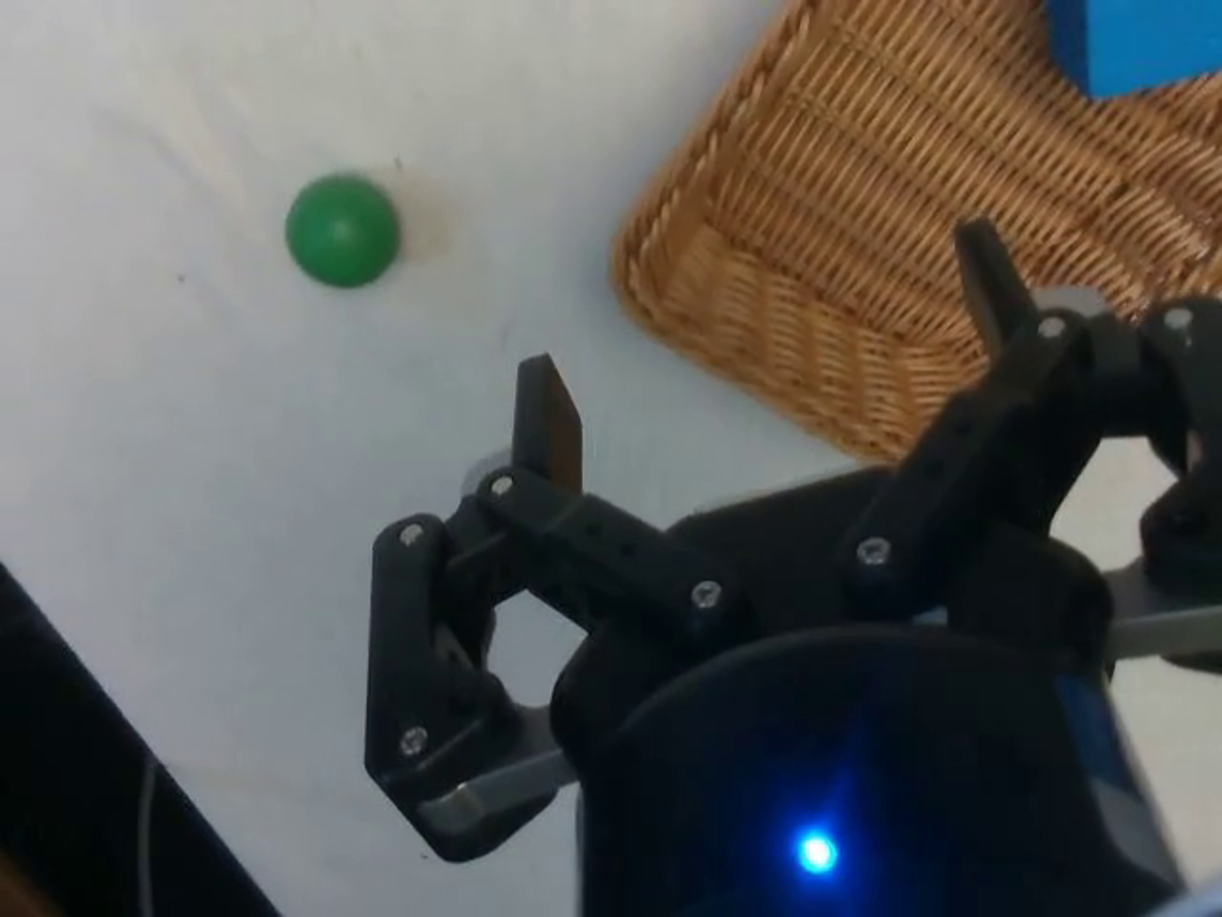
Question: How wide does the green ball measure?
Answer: approximately 1.7 inches

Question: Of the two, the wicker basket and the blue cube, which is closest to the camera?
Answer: the blue cube

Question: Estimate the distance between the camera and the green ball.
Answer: approximately 17.4 inches

